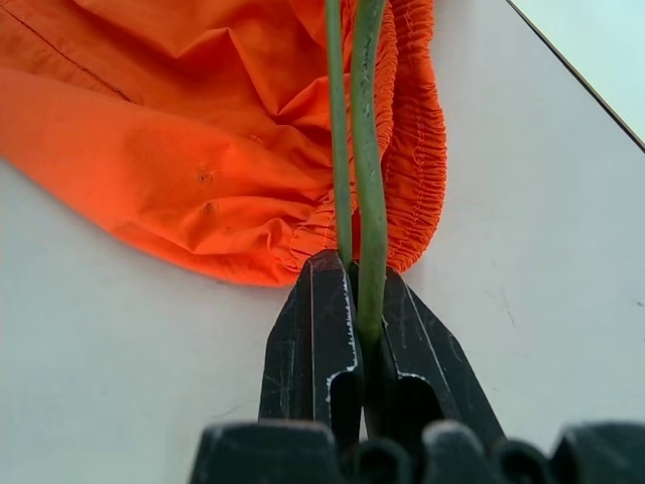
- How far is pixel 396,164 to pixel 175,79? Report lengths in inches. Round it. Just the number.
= 4
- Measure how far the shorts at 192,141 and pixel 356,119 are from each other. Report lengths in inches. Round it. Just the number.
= 3
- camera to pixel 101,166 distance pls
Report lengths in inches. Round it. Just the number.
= 5
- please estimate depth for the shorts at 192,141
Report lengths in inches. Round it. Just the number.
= 5
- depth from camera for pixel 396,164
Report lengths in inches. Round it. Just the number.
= 5
